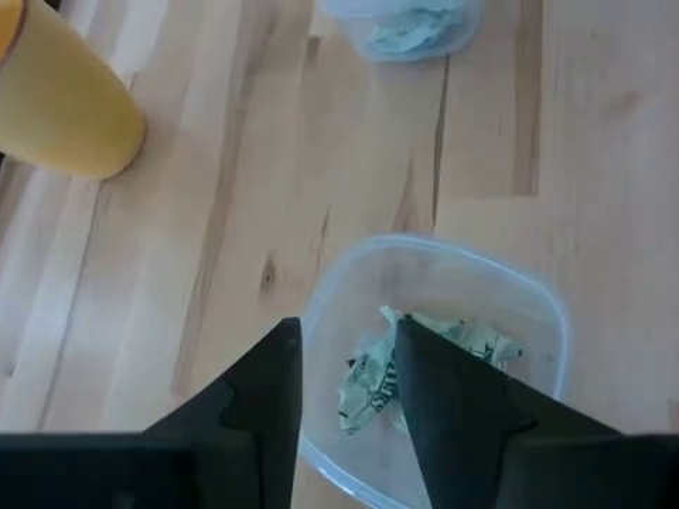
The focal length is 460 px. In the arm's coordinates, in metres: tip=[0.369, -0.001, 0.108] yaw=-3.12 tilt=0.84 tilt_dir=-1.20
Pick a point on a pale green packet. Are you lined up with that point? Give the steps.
Pale green packet: pixel (368, 390)
Going straight down, the gripper lands at: (417, 395)
Gap right in the picture ≈ -0.019 m
Gap up in the picture ≈ 0.001 m
Picture right, in the arm's axes = (cos(yaw), sin(yaw)) = (cos(-3.12), sin(-3.12)) = (-1.000, -0.022)
Picture up, in the arm's axes = (-sin(yaw), cos(yaw)) = (0.022, -1.000)
Move = gap right · picture right + gap up · picture up = -0.019 · (-1.000, -0.022) + 0.001 · (0.022, -1.000) = (0.019, -0.001) m
Goal = tip + move = (0.369, -0.001) + (0.019, -0.001) = (0.388, -0.002) m
Length of the move = √(0.019² + (-0.001)²) = 0.019 m
Lined up (within 0.02 m)? 0.019 < 0.02, so yes
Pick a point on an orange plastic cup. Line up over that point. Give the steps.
Orange plastic cup: pixel (16, 85)
Going straight down, the gripper lands at: (417, 395)
Gap right in the picture ≈ -0.169 m
Gap up in the picture ≈ 0.146 m
Picture right, in the arm's axes = (cos(yaw), sin(yaw)) = (cos(-3.12), sin(-3.12)) = (-1.000, -0.022)
Picture up, in the arm's axes = (-sin(yaw), cos(yaw)) = (0.022, -1.000)
Move = gap right · picture right + gap up · picture up = -0.169 · (-1.000, -0.022) + 0.146 · (0.022, -1.000) = (0.172, -0.142) m
Goal = tip + move = (0.369, -0.001) + (0.172, -0.142) = (0.541, -0.143) m
Length of the move = √(0.172² + (-0.142)²) = 0.223 m
Lined up before moving (within 0.02 m)? 0.223 ≥ 0.02, so no
